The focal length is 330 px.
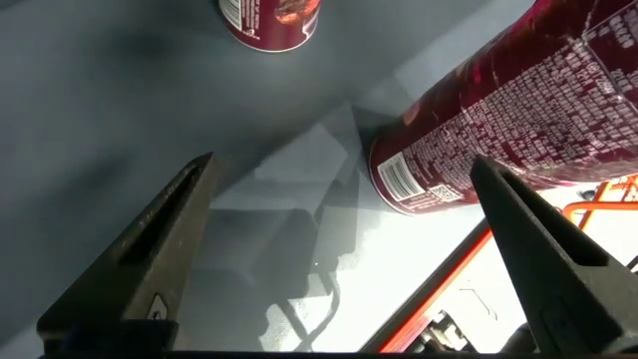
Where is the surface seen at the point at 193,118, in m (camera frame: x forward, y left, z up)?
(0.198, 0.077, 0.041)

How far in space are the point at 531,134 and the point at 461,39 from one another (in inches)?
7.08

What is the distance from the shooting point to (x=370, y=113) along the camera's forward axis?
22.1cm

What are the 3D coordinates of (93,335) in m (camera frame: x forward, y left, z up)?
(0.062, 0.044, -0.029)

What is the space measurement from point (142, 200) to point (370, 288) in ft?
0.472

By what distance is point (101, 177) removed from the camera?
18.2 centimetres

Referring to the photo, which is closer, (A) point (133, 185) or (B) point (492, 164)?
(B) point (492, 164)

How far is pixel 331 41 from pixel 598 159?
0.579 ft

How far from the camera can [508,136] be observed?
11.1 centimetres

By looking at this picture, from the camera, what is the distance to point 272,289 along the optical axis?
0.186m

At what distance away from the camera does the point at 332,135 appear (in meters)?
0.212

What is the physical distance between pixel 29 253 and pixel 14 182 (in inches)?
1.60

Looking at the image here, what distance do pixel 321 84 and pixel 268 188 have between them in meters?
0.080

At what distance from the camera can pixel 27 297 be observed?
0.164 meters

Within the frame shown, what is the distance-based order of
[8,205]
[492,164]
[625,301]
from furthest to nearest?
[8,205] → [492,164] → [625,301]

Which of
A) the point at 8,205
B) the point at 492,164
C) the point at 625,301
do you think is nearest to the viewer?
the point at 625,301

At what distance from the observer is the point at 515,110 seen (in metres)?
0.105

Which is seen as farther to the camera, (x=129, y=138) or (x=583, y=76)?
(x=129, y=138)

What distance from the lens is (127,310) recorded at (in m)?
0.067

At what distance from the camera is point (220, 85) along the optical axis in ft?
0.674

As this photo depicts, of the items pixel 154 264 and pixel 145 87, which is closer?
pixel 154 264

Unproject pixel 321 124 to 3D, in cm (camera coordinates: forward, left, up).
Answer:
(21.2, -0.1, 4.0)

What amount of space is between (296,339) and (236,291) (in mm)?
44
